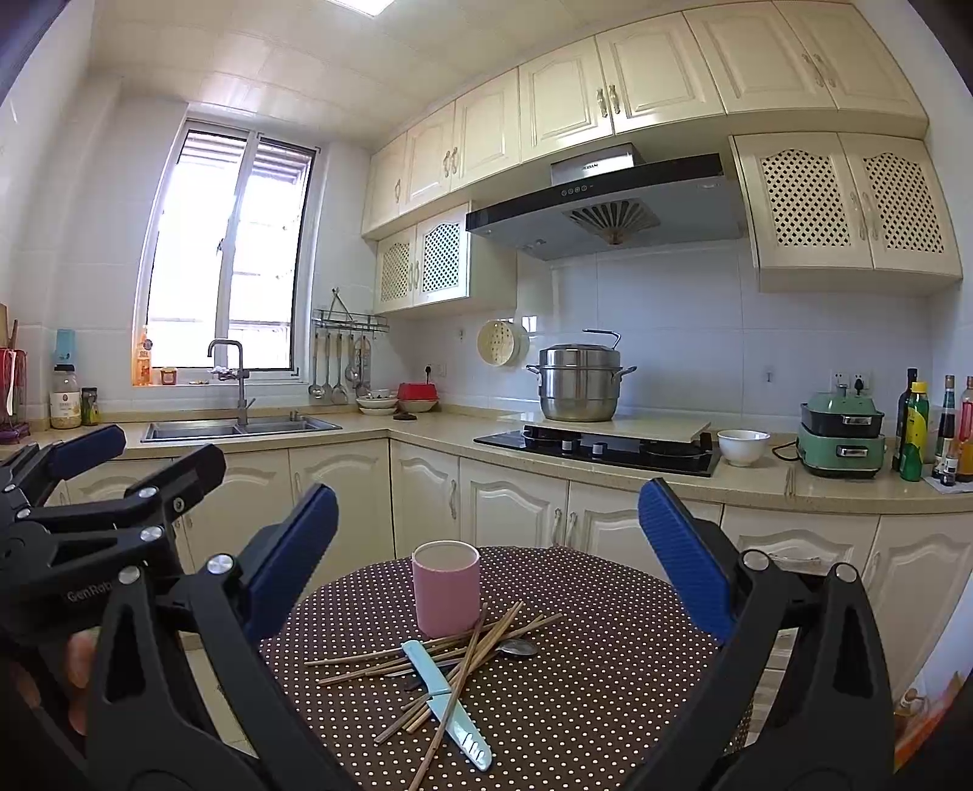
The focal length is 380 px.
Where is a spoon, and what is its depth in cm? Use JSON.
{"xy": [517, 648], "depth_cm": 35.3}
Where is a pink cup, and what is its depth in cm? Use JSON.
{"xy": [446, 586], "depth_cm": 36.8}
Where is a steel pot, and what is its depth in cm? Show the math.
Position in the image: (576, 384)
Opposite edges: (539, 402), (620, 363)
Size in the image = sqrt((620 - 539)**2 + (402 - 363)**2) = 90 px
Actual size ~ 28.4 cm
Depth = focal length * actual size / size in the image = 380 * 28.4 / 90 = 119.9 cm
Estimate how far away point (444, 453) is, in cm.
121.9
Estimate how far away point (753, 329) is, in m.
1.033
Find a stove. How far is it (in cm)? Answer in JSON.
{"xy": [598, 451], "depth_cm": 96.5}
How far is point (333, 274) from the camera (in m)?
1.782
